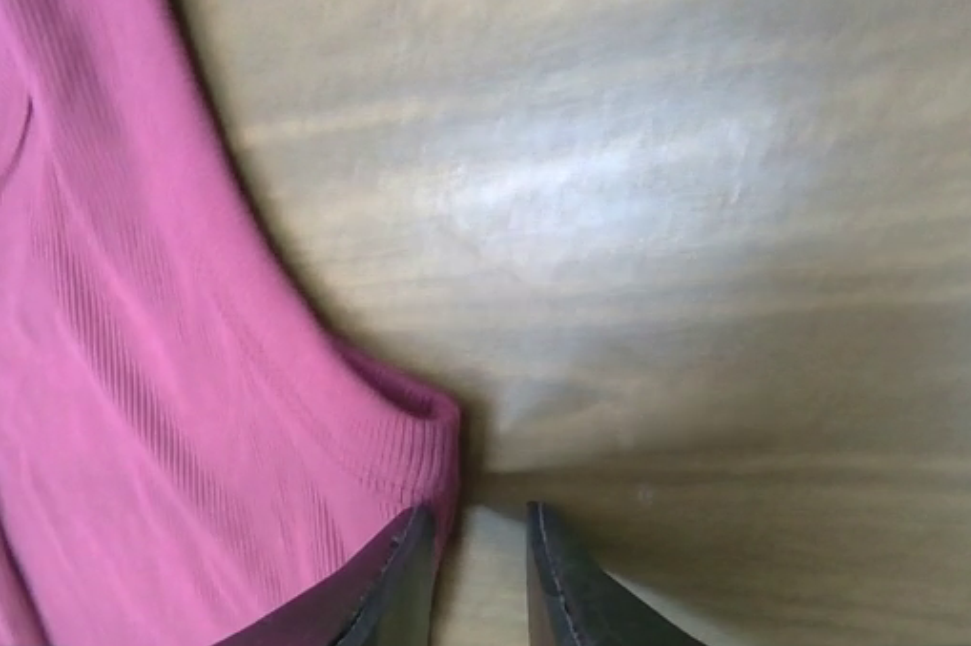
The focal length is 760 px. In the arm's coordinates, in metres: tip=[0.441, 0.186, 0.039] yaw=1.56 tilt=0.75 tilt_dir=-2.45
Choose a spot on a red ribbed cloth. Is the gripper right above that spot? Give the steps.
Red ribbed cloth: at (138, 443)
Going straight down, the gripper lands at: (492, 510)
Error right in the picture ≈ -0.117 m
Error up in the picture ≈ -0.006 m, after correcting for the viewing angle (in raw pixels, the point is above the landing spot)
Picture right, in the arm's axes = (cos(yaw), sin(yaw)) = (cos(1.56), sin(1.56)) = (0.011, 1.000)
Picture up, in the arm's axes = (-sin(yaw), cos(yaw)) = (-1.000, 0.011)
Move = error right * picture right + error up * picture up = -0.117 * (0.011, 1.000) + (-0.006) * (-1.000, 0.011) = (0.005, -0.117) m
Target = tip + move = (0.441, 0.186) + (0.005, -0.117) = (0.446, 0.069) m
Distance to move = sqrt(0.005^2 + (-0.117)^2) = 0.117 m
Lined up (within 0.02 m)? 0.117 >= 0.02, so no
